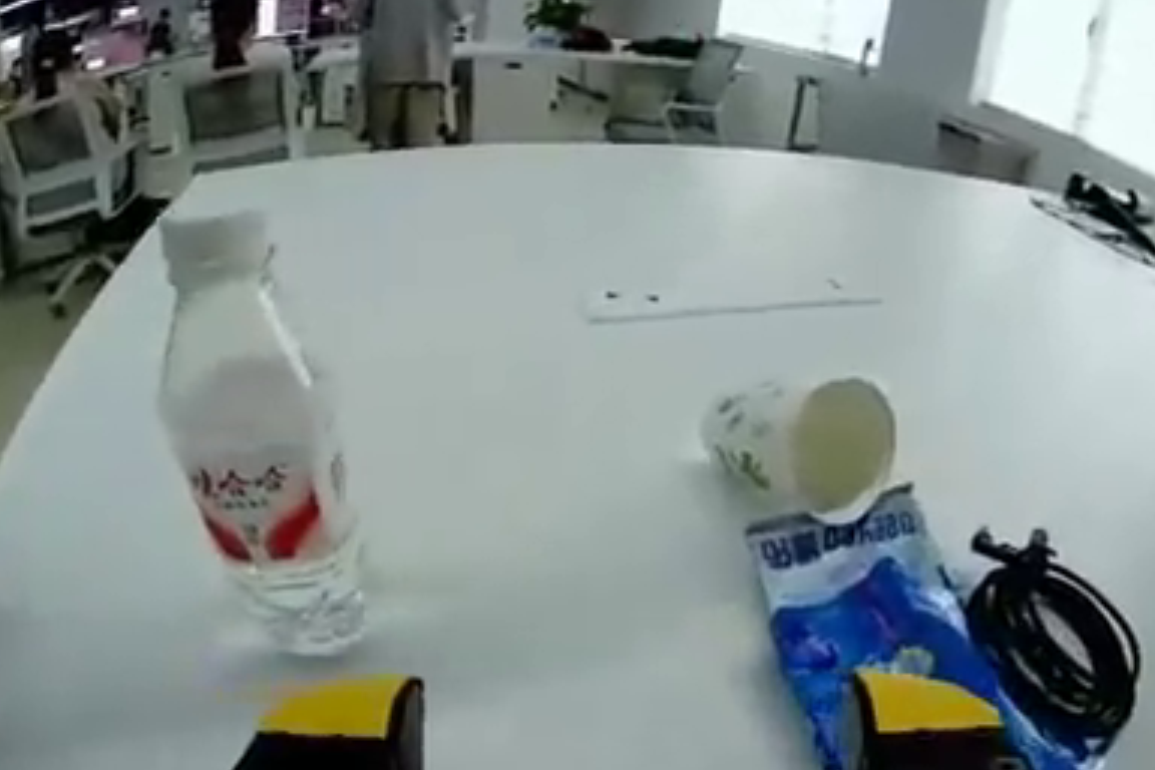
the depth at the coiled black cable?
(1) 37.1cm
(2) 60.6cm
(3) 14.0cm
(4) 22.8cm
4
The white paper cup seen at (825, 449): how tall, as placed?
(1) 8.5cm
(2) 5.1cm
1
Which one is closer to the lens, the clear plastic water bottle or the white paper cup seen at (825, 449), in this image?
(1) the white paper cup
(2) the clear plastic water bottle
2
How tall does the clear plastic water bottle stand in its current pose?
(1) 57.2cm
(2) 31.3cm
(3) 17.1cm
3
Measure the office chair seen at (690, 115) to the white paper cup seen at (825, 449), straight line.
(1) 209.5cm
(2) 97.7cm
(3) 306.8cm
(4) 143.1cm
3
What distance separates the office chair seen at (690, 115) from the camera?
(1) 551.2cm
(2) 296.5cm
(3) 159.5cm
2
